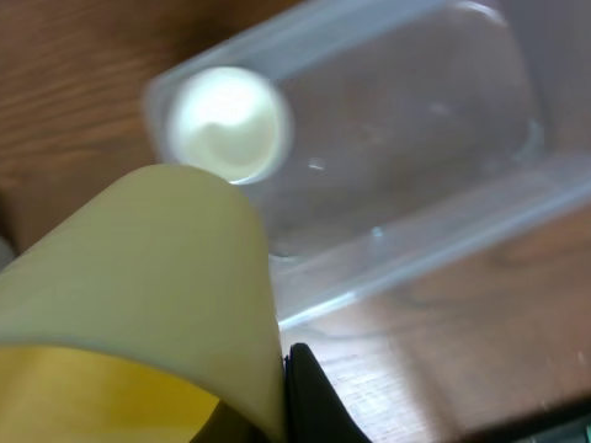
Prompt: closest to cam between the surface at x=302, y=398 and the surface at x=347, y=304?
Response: the surface at x=302, y=398

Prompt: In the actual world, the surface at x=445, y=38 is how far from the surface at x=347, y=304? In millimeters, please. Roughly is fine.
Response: around 253 millimetres

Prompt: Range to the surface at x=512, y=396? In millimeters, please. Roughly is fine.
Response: around 398 millimetres

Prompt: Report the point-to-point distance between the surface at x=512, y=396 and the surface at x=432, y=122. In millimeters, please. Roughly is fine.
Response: around 275 millimetres

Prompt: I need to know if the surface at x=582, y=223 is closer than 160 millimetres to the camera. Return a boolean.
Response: false

